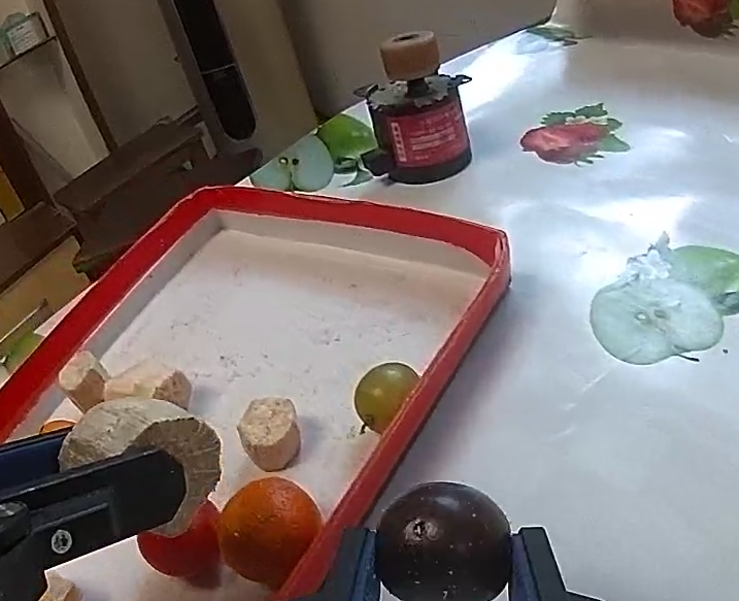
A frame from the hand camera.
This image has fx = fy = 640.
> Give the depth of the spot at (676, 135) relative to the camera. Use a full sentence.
From the viewpoint of this photo, the spot at (676, 135) is 375 mm away.
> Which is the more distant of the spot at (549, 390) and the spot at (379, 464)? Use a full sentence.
Of the two, the spot at (549, 390) and the spot at (379, 464), the farther is the spot at (549, 390).
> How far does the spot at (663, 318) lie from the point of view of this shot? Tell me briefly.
The camera depth at the spot at (663, 318) is 257 mm.
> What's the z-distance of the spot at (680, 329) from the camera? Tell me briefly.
The camera depth at the spot at (680, 329) is 249 mm.
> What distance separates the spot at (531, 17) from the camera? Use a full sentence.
From where the picture was taken, the spot at (531, 17) is about 1466 mm away.
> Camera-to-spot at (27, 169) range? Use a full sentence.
Measured from the camera, the spot at (27, 169) is 1847 mm away.
